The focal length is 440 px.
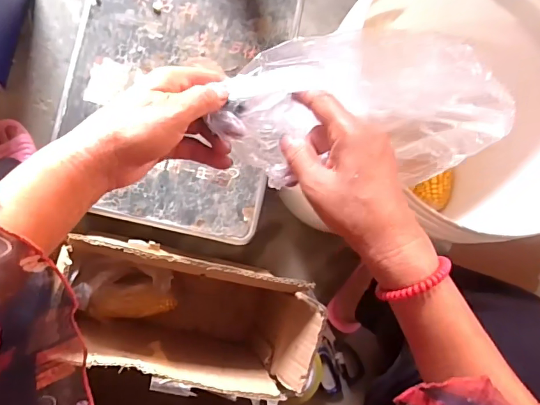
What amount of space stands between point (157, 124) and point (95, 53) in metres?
0.43

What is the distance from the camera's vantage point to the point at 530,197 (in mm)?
557

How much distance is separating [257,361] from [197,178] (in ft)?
0.90

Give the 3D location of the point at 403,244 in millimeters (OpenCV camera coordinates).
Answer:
(84, 27, 289)

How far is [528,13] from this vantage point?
1.788 feet

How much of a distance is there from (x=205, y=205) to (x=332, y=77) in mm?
335

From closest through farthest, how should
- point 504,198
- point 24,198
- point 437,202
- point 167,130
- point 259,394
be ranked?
point 24,198, point 167,130, point 259,394, point 504,198, point 437,202

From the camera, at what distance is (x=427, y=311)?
28.6cm

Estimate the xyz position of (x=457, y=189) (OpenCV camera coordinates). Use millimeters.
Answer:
(268, -18, 672)

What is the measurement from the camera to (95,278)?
0.53 metres

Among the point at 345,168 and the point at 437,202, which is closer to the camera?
the point at 345,168

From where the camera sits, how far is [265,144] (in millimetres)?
359

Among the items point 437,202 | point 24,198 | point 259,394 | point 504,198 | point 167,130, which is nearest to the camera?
point 24,198

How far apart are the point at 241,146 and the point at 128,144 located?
0.10 metres

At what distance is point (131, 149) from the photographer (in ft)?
0.87

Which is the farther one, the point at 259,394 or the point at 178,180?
the point at 178,180

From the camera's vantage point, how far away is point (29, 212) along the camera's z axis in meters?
0.23

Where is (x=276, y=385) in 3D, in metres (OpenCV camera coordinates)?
(0.006, 0.229, 0.546)

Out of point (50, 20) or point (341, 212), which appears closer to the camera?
point (341, 212)

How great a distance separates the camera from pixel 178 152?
0.34 metres

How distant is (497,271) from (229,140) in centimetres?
57.3

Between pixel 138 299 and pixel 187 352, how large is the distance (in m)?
0.10

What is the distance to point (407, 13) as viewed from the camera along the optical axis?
586mm
